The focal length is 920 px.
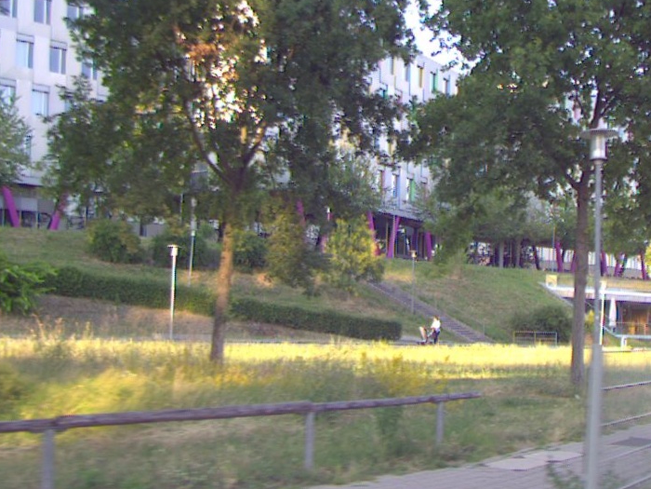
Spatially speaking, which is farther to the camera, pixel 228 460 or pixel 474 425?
pixel 474 425

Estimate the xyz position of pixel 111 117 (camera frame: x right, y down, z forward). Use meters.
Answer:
(-4.06, -2.28, 17.93)

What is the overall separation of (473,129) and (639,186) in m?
5.30

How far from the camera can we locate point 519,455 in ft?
30.6

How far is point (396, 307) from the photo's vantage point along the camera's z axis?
62297 millimetres

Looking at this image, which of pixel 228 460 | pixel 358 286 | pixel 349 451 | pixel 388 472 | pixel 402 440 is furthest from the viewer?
pixel 358 286

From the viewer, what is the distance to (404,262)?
2861 inches

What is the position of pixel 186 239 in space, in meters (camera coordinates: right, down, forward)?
(-8.76, -0.24, 58.94)

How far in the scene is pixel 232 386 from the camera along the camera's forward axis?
1258cm

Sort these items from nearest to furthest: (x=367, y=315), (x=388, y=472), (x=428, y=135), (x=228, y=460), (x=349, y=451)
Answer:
(x=228, y=460), (x=388, y=472), (x=349, y=451), (x=428, y=135), (x=367, y=315)

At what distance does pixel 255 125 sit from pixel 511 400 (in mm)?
8160

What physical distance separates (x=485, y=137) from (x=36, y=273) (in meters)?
35.4

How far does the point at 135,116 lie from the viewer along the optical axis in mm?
17691

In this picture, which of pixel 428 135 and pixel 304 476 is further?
pixel 428 135

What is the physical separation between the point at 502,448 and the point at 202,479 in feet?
12.1

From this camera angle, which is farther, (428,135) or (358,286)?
(358,286)

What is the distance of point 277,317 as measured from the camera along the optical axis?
178ft

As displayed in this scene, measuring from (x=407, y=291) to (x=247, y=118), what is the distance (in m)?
50.3

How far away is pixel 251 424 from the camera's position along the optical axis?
1028cm

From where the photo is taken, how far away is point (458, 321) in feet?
207

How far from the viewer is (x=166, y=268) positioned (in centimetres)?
5742

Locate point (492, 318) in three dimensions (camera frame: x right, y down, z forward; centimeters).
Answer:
(1212, 509, 6564)

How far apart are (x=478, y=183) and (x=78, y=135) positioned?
7.89 metres
